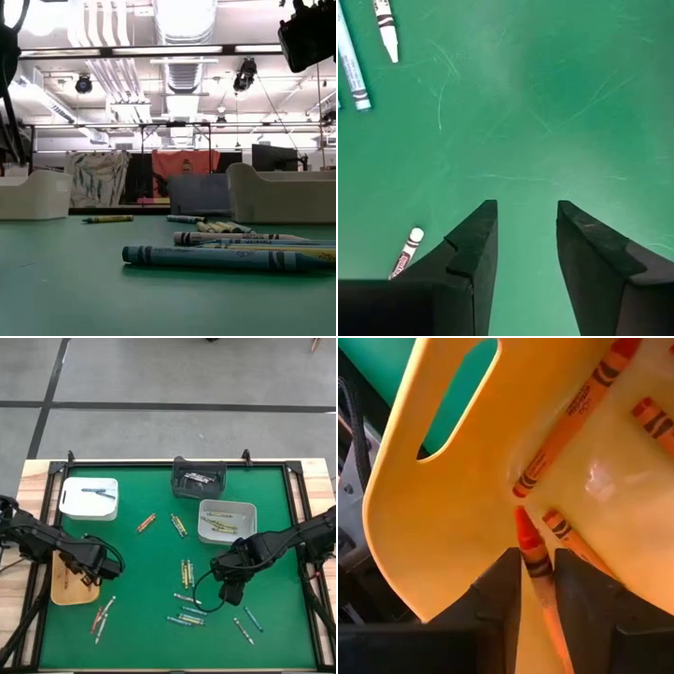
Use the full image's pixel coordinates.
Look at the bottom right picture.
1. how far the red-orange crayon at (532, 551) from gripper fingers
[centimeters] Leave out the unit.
1.2
